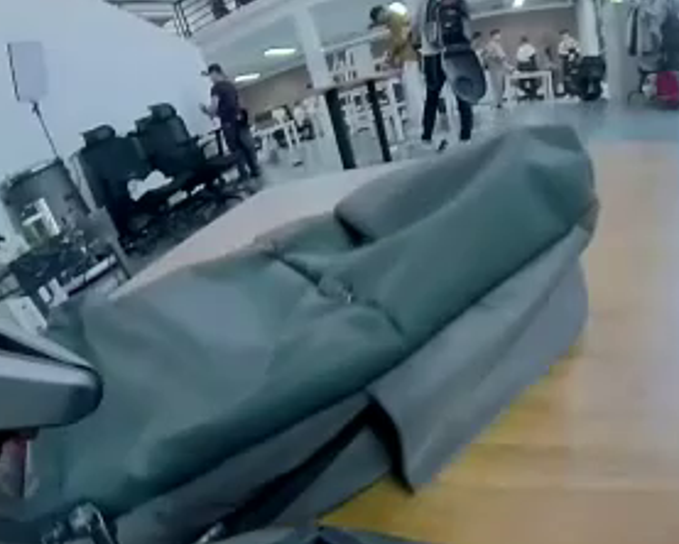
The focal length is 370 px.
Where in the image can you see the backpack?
(339, 314)

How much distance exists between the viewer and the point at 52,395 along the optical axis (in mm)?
125

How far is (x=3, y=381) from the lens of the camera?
0.11 meters

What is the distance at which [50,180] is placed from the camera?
101.51 inches

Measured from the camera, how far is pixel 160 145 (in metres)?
3.31
